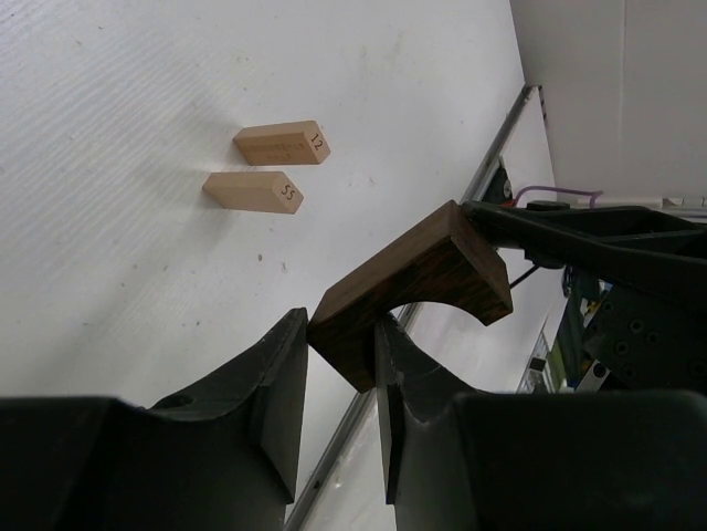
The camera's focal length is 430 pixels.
Of the point at [347, 206] and the point at [230, 38], the lower depth value goes to the point at [230, 38].
Comparing the point at [288, 205] with the point at [591, 215], the object at greater depth is the point at [288, 205].
From the lens, the point at [524, 344] is about 0.925 m away.
Measured from the camera, the point at [262, 53] is 0.322 m away.
The estimated distance from the point at [524, 344] to the point at [288, 205] is 0.796 m.
The segment joining the point at [262, 53] and the point at [591, 215] has a length of 0.269 m.
